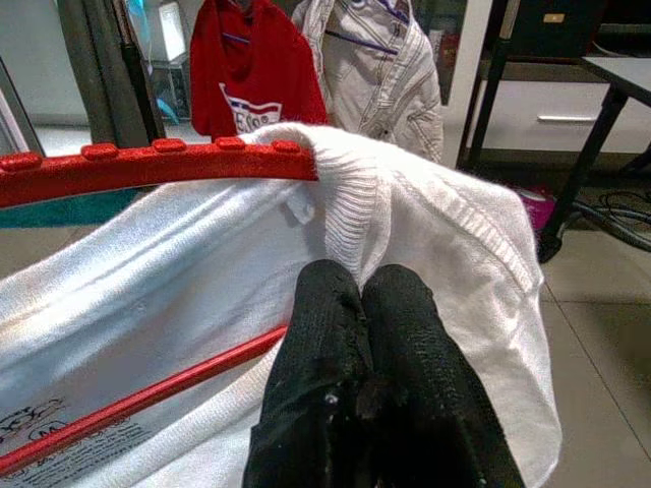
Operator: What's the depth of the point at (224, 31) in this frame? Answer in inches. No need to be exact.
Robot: Maybe 30 in.
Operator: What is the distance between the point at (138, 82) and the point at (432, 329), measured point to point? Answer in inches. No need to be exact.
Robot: roughly 33 in
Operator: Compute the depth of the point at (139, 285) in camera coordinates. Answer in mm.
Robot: Roughly 98 mm.
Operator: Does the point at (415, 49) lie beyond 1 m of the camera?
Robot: No
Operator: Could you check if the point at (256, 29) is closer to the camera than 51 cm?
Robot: No
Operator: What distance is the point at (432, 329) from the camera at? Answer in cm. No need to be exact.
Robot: Around 7 cm.
